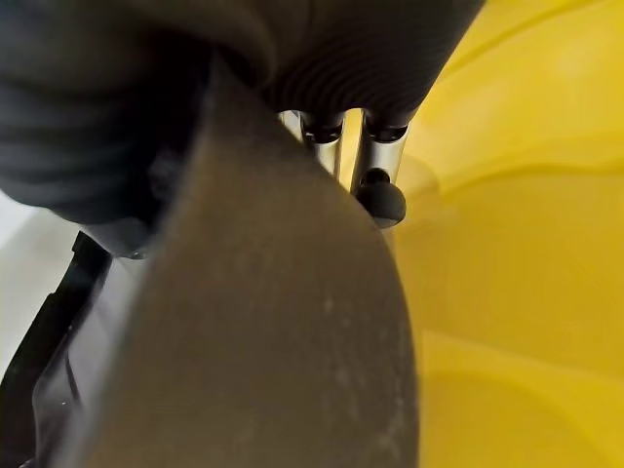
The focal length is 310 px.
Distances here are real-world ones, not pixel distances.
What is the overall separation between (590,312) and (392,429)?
6.10 inches

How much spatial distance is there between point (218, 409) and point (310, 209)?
0.040 m

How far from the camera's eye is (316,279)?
0.201ft

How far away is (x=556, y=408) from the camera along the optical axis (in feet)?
0.489

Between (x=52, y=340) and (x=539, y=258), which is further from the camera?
(x=539, y=258)

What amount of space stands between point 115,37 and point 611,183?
0.225 m

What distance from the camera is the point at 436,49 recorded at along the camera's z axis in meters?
0.065

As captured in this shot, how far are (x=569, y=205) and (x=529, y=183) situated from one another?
0.077ft

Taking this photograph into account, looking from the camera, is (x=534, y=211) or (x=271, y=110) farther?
(x=534, y=211)

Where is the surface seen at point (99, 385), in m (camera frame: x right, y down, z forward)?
(-0.024, 0.017, 0.038)

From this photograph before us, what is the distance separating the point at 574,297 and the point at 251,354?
18.5 centimetres

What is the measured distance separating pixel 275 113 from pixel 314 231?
28 mm

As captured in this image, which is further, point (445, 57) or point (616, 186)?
point (616, 186)

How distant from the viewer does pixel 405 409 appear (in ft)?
0.221

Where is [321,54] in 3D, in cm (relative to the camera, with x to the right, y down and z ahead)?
(0.5, -3.8, 6.1)

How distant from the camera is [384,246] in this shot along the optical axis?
0.080 m

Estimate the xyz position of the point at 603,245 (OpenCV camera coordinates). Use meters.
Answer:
(0.156, -0.002, 0.157)

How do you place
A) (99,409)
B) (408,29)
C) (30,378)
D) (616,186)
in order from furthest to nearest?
(616,186) > (30,378) > (408,29) > (99,409)

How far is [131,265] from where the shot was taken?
0.070 meters

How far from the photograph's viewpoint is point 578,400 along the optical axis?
146 millimetres

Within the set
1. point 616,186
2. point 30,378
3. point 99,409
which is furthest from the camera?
point 616,186

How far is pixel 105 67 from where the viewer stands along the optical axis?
43mm

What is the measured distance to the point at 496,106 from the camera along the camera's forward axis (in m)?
0.193
